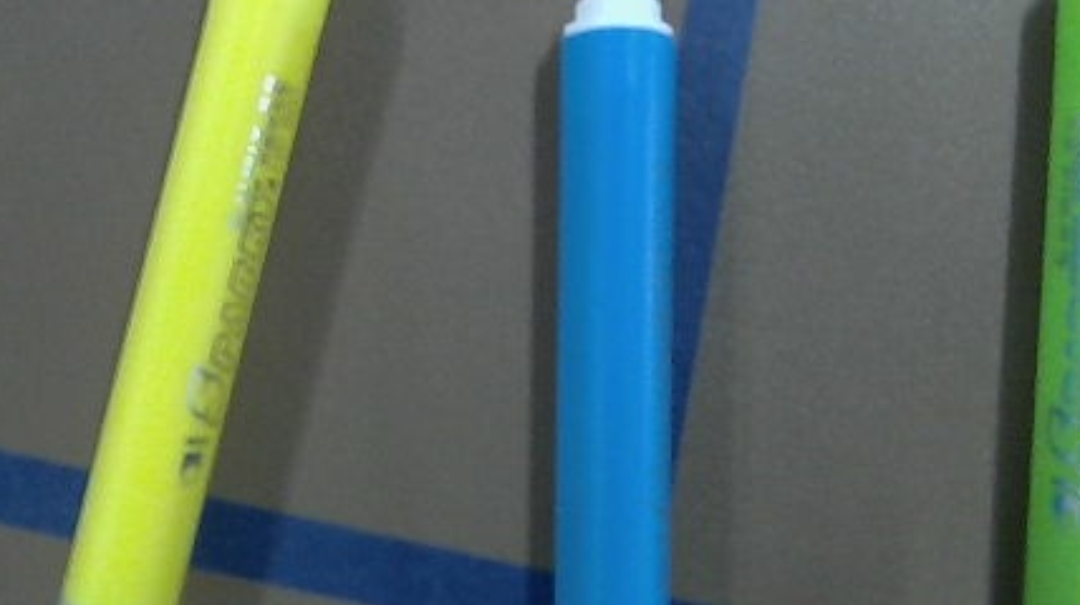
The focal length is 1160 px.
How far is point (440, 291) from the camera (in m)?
0.16
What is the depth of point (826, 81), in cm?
16.6
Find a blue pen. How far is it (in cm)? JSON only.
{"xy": [619, 56], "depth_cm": 15.2}
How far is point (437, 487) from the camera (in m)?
0.16
